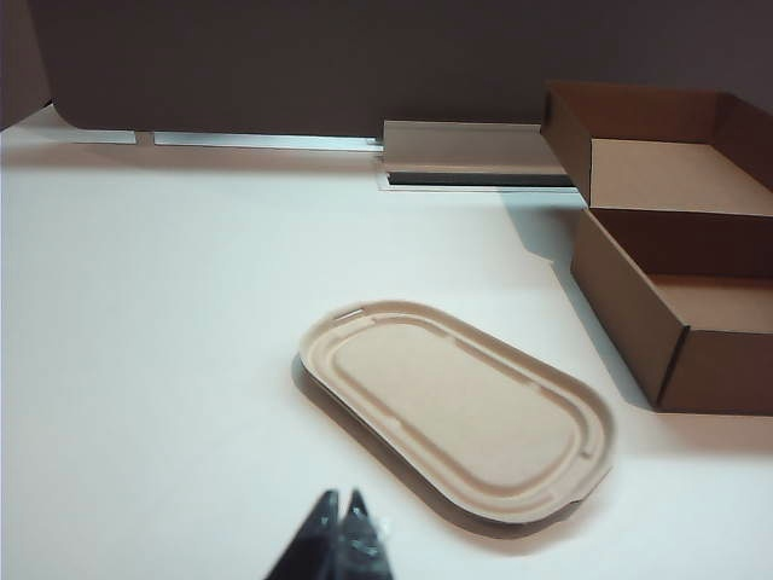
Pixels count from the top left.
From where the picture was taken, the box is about 48.6 centimeters away.
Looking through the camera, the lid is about 32.4 centimeters away.
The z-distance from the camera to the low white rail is 74.8 centimeters.
